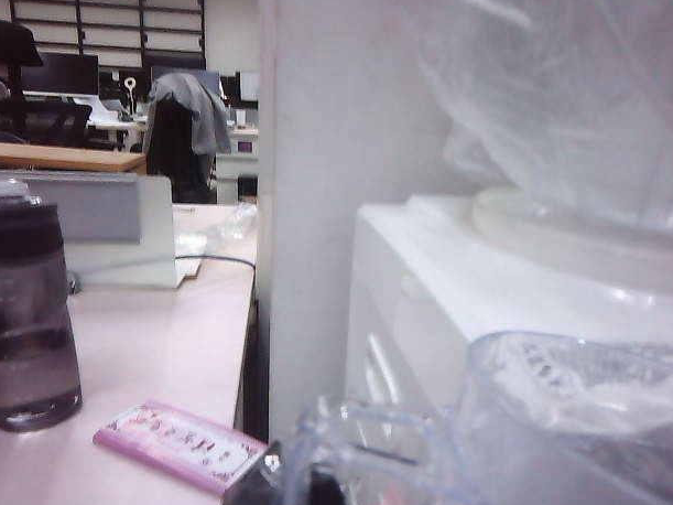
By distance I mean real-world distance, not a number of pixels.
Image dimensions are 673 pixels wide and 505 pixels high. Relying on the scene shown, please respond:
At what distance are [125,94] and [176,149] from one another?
6.456 ft

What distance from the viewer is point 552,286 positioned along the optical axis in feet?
0.694

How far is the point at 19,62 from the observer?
1.635 m

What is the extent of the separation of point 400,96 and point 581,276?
0.720 feet

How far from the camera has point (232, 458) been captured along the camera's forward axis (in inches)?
15.46

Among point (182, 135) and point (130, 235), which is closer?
point (130, 235)

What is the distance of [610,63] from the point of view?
175 millimetres

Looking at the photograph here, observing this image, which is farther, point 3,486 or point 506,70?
point 3,486

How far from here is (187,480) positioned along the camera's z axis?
37.3cm

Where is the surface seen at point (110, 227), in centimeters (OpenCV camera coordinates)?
(-31.0, -3.4, 69.2)

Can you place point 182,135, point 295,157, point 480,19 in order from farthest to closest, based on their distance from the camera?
1. point 182,135
2. point 295,157
3. point 480,19

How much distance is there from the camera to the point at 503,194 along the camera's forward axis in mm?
287

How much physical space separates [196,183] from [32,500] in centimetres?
277.0

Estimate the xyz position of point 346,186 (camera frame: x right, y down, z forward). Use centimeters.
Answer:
(0.8, -5.3, 40.7)

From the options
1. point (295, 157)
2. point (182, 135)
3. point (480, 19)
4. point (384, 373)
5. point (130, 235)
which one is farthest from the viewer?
point (182, 135)

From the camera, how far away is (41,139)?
1.753 metres

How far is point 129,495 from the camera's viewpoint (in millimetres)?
361

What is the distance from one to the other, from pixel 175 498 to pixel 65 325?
0.575ft

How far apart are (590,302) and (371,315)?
0.152 m

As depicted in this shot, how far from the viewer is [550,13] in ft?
0.589

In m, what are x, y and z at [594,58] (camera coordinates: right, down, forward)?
(0.091, -0.069, 0.178)

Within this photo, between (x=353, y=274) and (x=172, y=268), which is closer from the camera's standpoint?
(x=353, y=274)

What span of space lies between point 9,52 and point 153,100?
1.146 m
